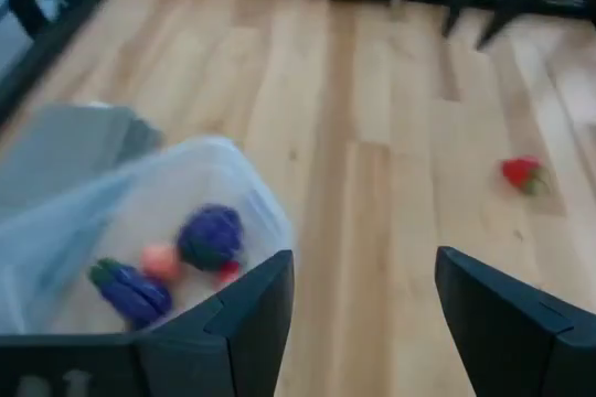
**From where this photo was taken, how far away is the matte pink round toy fruit at (161,265)?
(A) 62.9 in
(B) 35.0 in
(C) 19.5 in
(D) 10.8 in**
D

**In this wrist-cam shot, is the matte pink round toy fruit at (161,265) on the left or the right side of the fingers?
(A) right
(B) left**
B

**Looking at this photo, what's the depth of the red strawberry at (521,169)?
(A) 13.8 in
(B) 7.2 in
(C) 26.7 in
(D) 51.6 in**
A

**you need to point at the matte pink round toy fruit at (161,265) - up or down in your camera picture?
(A) up
(B) down**
B

**Which way is the red strawberry at (521,169) from the gripper, left or right?
(A) right
(B) left**
A

